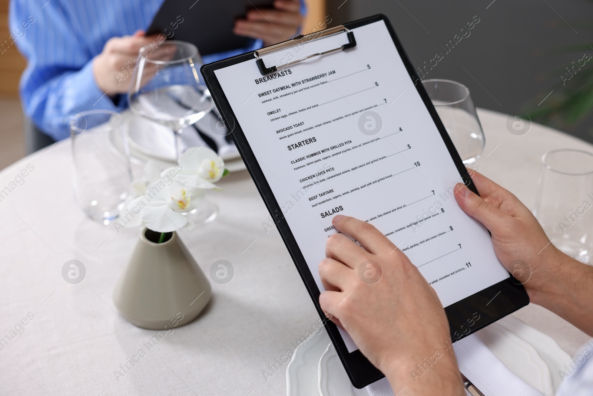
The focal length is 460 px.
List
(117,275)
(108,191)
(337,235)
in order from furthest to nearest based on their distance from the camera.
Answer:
1. (108,191)
2. (117,275)
3. (337,235)

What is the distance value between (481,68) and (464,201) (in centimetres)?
170

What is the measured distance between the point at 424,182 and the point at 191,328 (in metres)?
0.37

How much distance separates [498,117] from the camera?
3.59 ft

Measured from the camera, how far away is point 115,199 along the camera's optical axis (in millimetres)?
838

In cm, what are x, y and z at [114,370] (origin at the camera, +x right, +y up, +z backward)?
(-22, -21, -57)

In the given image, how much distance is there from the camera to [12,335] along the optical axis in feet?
2.03

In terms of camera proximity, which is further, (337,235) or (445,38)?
(445,38)

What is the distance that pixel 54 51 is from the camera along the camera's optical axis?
1355mm

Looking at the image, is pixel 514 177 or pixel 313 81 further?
pixel 514 177

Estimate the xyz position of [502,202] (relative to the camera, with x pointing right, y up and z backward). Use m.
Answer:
(0.28, -0.01, -0.64)

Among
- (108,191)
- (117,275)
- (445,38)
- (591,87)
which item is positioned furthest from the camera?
(445,38)

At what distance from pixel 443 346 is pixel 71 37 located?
4.42 feet

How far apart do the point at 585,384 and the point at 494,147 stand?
27.0 inches

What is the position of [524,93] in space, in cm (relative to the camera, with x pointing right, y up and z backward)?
(101, 46, -206)

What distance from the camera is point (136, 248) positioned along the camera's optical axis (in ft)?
1.97

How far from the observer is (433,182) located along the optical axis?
1.96 ft

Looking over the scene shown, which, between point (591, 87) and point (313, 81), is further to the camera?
point (591, 87)

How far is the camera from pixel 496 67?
205 centimetres

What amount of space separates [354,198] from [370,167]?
0.15 ft

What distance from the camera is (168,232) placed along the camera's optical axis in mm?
618

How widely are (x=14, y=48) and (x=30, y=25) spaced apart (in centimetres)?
174

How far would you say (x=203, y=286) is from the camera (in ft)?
2.09
